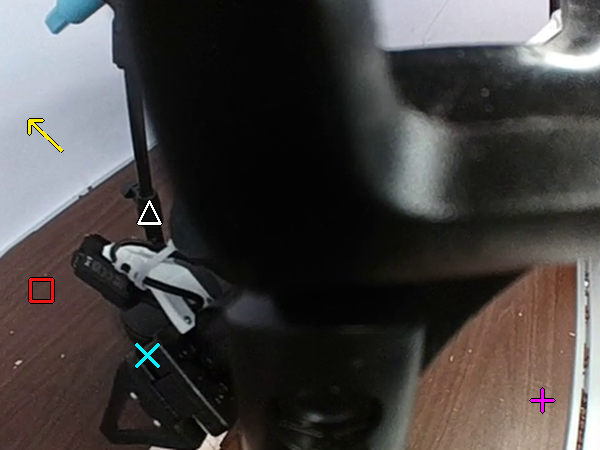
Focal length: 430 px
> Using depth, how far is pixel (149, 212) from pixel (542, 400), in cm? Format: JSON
{"result_cm": 41.2}
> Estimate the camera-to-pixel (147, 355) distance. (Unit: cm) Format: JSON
{"result_cm": 21.8}
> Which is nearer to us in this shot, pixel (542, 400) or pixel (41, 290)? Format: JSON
{"result": "pixel (542, 400)"}
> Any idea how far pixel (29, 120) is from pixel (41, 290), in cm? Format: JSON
{"result_cm": 24.6}
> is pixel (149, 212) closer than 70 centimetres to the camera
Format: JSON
{"result": true}
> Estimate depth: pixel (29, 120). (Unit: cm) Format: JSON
{"result_cm": 52.6}
